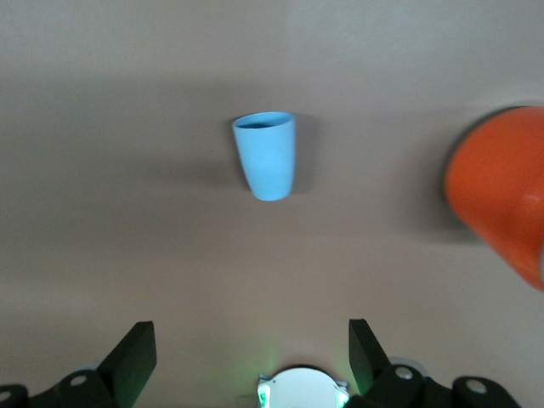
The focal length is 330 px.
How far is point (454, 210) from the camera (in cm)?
46.1
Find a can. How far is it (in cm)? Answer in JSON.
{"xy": [501, 191], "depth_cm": 34.9}
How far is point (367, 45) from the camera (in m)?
0.405
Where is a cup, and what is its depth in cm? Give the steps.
Pixel: (266, 155)
Opposite edges: (263, 112), (263, 200)
Apparent span = 200 - 112 = 88 px
Physical span ~ 11.9 cm
Distance from the camera = focal length * physical span / apparent span = 330 * 11.9 / 88 = 44.6 cm
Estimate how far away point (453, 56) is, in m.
0.405
